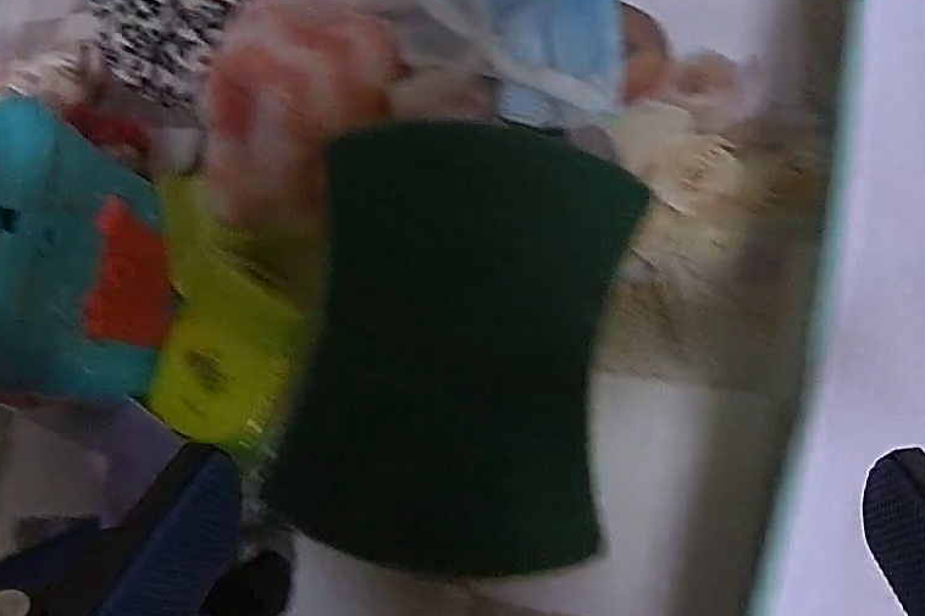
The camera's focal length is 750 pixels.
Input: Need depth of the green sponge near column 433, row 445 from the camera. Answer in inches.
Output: approx. 5.8 inches
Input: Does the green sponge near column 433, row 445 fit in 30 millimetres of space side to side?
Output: no
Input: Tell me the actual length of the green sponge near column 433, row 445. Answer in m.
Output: approx. 0.096 metres
